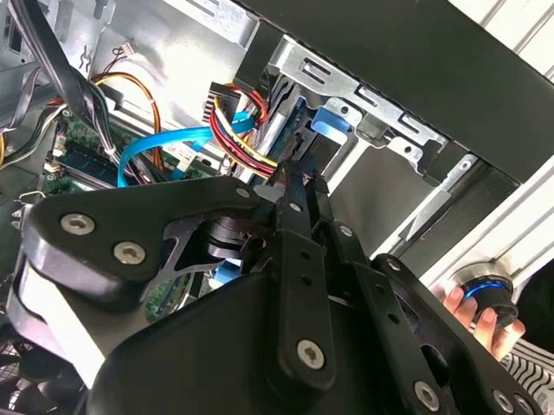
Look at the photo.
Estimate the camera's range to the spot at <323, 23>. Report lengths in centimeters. Roughly 11.8 centimeters.
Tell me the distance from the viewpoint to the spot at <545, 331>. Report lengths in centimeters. Roughly 65.5 centimeters.
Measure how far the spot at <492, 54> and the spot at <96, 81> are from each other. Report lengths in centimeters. Roughly 27.6 centimeters.
